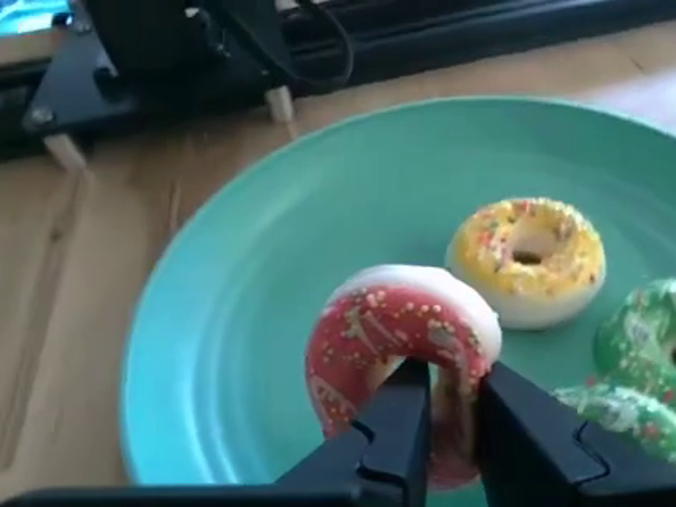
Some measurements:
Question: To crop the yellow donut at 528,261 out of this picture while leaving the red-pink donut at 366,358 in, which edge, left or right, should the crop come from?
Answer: Right.

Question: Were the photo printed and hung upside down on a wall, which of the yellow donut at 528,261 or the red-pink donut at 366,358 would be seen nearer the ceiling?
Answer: The red-pink donut.

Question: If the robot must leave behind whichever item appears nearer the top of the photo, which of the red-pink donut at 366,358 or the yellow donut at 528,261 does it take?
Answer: The red-pink donut.

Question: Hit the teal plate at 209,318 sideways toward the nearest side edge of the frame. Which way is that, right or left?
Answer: Left.

